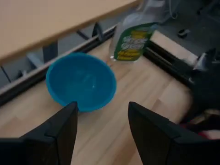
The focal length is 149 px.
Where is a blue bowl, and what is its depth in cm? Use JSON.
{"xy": [81, 81], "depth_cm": 38.4}
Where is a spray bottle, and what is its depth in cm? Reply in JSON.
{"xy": [133, 34], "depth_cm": 39.1}
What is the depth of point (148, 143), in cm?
7.7
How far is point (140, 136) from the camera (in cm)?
8.6
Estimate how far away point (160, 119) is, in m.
0.076
